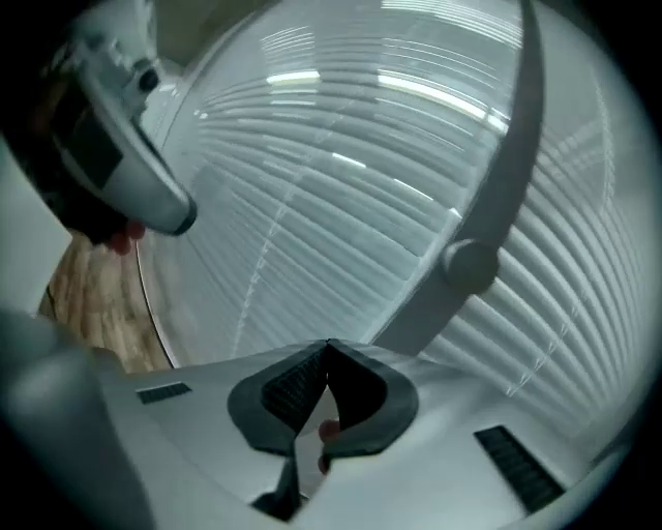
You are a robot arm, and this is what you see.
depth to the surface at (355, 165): 15.1 cm.
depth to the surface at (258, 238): 20.1 cm.
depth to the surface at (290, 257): 18.7 cm.
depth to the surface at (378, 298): 15.3 cm.
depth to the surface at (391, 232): 14.5 cm.
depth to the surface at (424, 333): 13.3 cm.
